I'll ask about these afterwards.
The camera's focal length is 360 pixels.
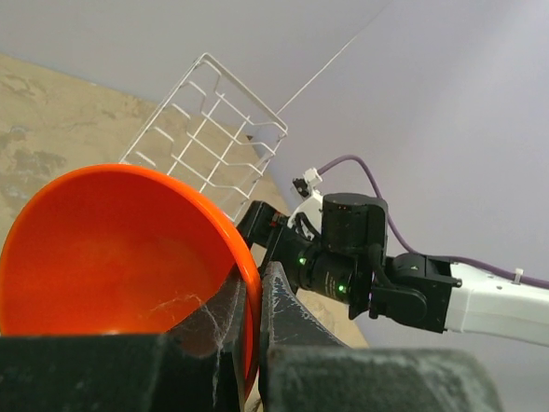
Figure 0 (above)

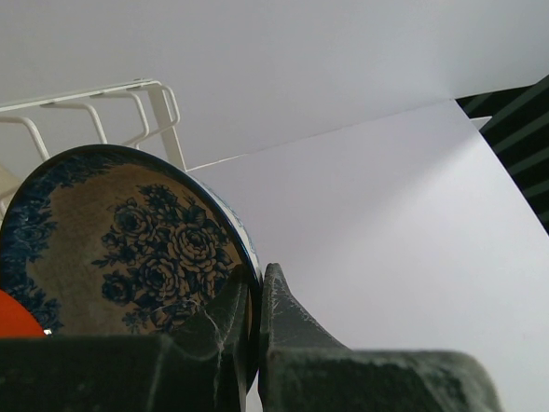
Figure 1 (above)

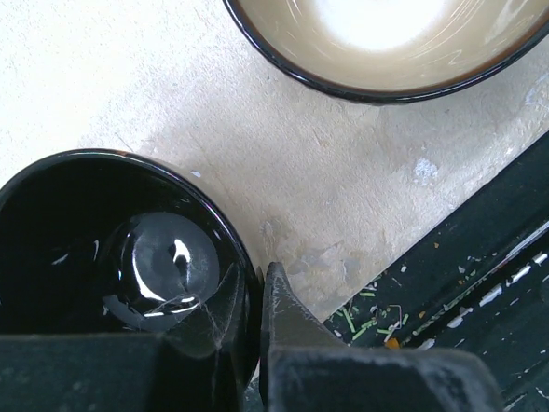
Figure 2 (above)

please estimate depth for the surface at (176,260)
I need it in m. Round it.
0.18 m.
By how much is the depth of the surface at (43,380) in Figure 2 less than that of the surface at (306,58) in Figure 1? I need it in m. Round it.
0.50 m.
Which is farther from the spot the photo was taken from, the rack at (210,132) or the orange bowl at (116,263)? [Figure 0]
The rack.
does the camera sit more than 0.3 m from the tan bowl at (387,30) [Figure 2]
No.
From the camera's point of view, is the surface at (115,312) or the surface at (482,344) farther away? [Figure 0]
The surface at (482,344).
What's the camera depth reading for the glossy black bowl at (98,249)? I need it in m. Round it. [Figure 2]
0.17 m.
